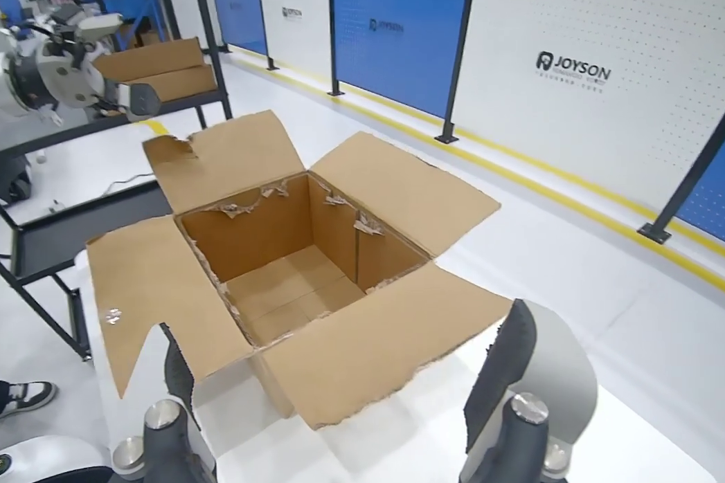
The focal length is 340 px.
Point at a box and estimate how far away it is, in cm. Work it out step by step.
Location: (174, 68)
Endpoints: (148, 45), (160, 99)
Size in the image = sqrt((160 - 148)^2 + (99 - 45)^2) = 55 px
True size: about 13.2 cm
Depth = focal length * true size / size in the image = 340 * 13.2 / 55 = 81.6 cm
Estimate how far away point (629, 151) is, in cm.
176.5
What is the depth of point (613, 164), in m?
1.862
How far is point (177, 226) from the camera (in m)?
0.460
